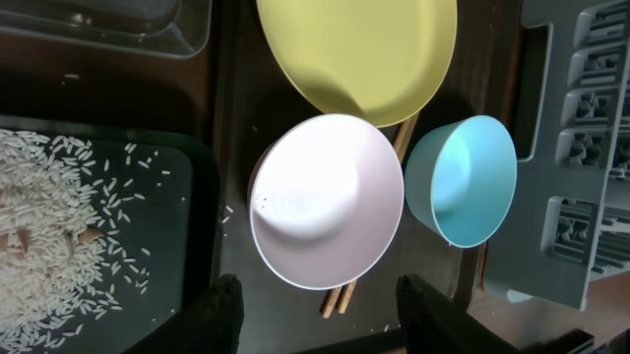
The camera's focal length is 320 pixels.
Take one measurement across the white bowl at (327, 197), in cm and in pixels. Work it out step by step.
Actual span ≈ 11.7 cm
Edges: (300, 286), (352, 117)
Span in the image = √((352 − 300)² + (286 − 117)²) = 177 px
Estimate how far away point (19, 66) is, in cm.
16.4
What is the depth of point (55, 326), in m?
0.185
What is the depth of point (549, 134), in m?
0.334
